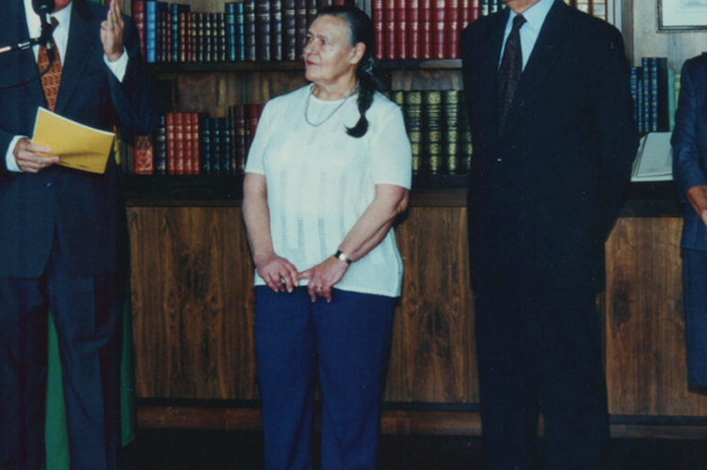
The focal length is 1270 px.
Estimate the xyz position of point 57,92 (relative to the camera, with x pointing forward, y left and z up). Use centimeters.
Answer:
(328, 75, 36)

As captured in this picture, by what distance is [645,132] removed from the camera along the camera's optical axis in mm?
4586

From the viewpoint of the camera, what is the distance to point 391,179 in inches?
133

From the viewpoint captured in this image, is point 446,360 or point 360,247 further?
point 446,360

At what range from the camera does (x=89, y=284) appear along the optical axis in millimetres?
3262

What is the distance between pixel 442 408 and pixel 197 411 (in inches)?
33.2

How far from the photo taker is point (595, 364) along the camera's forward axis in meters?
3.23

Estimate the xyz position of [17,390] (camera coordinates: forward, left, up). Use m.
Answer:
(3.29, 0.84, -0.39)

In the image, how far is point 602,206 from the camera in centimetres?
326

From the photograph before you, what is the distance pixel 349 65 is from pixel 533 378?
3.19 feet

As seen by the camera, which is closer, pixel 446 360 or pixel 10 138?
pixel 10 138

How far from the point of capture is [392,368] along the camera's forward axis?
165 inches

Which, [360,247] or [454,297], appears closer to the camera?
[360,247]

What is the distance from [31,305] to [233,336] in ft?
3.74

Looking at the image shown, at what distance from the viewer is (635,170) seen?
4.17 metres

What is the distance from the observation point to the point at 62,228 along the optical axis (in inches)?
127

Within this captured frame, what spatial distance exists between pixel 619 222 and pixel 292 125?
1.15 metres

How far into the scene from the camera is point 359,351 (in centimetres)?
342

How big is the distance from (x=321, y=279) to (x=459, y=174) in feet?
3.95

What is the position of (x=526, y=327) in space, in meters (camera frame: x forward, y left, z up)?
(3.28, -0.45, -0.24)

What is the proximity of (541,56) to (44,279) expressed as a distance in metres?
1.38
